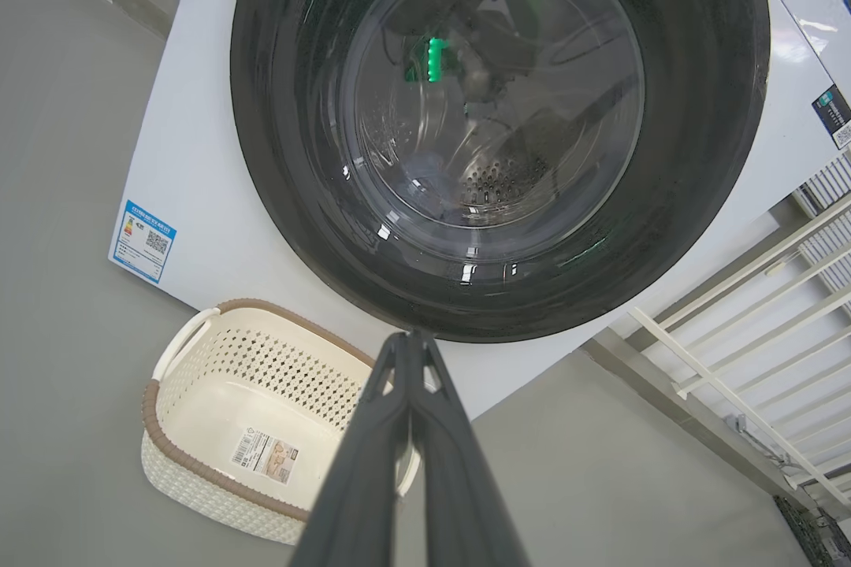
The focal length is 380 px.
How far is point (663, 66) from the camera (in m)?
0.301
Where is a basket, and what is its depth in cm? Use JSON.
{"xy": [258, 379], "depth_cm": 51.4}
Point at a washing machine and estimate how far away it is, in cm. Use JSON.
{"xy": [457, 168], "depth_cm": 40.3}
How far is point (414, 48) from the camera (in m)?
0.347
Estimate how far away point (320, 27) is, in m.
0.311
